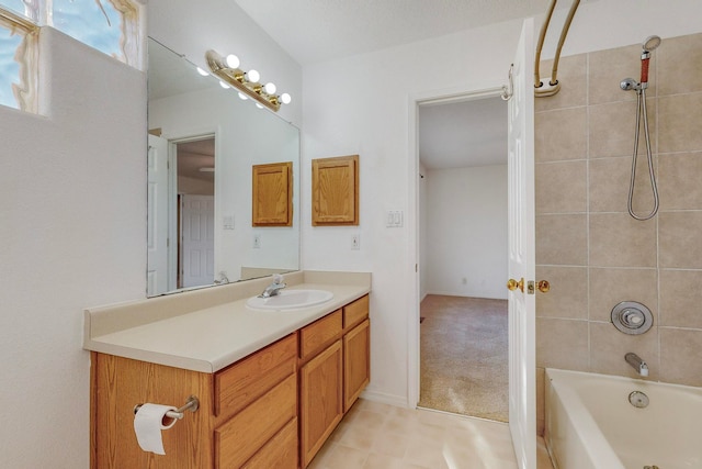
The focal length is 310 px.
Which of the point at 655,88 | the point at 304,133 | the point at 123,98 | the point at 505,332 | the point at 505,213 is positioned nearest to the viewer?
the point at 123,98

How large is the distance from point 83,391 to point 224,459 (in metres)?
0.56

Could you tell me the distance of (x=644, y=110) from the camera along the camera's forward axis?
5.06 ft

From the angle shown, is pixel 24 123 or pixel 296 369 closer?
pixel 24 123

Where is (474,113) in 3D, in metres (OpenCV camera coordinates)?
(1.25, -1.23, 3.13)

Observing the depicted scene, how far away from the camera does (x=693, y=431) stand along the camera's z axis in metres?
1.40

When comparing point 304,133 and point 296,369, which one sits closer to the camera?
point 296,369

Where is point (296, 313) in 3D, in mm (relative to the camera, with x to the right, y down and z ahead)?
(-240, 349, 1361)

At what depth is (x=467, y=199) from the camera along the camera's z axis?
18.0ft

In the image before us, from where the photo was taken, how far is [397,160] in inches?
80.8

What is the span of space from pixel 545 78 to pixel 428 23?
753mm

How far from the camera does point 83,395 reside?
3.41 ft

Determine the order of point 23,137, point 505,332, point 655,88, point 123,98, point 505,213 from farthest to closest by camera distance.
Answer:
1. point 505,213
2. point 505,332
3. point 655,88
4. point 123,98
5. point 23,137

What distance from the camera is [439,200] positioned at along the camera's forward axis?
570cm

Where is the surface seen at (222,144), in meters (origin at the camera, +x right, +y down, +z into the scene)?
(-0.70, -0.49, 1.67)

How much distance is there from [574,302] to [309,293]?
4.89 ft

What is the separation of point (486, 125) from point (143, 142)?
335 centimetres

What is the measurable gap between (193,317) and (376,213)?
1.26 metres

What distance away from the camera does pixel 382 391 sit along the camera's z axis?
2092mm

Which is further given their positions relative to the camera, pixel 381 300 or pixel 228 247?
pixel 381 300

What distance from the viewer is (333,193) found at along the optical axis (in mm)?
2193

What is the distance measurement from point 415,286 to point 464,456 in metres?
0.93

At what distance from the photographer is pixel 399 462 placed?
1.53 meters
